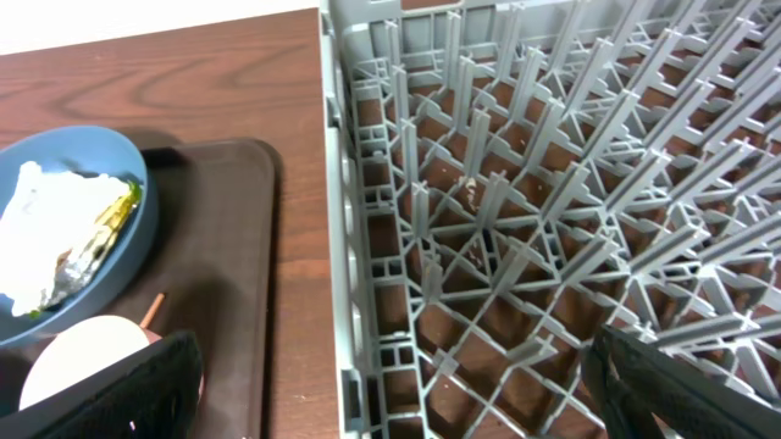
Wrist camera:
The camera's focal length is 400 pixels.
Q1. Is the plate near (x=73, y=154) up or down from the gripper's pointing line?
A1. In the tool frame, pointing straight at the plate near (x=73, y=154) requires the gripper to move down.

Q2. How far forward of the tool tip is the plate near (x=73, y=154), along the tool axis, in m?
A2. Moving straight along its axis, the tool tip reaches the level of the plate near (x=73, y=154) after 0.290 m.

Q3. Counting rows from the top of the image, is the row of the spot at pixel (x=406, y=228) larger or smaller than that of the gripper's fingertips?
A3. The row number is smaller for the spot at pixel (x=406, y=228).

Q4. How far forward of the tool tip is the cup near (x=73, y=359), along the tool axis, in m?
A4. Moving straight along its axis, the tool tip reaches the level of the cup near (x=73, y=359) after 0.103 m.

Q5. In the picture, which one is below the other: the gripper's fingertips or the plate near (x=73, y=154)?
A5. The gripper's fingertips appear below the plate near (x=73, y=154) in the picture.

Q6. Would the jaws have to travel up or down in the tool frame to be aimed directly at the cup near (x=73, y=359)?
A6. For pointing at the cup near (x=73, y=359), the required vertical shift in the gripper's frame is down.

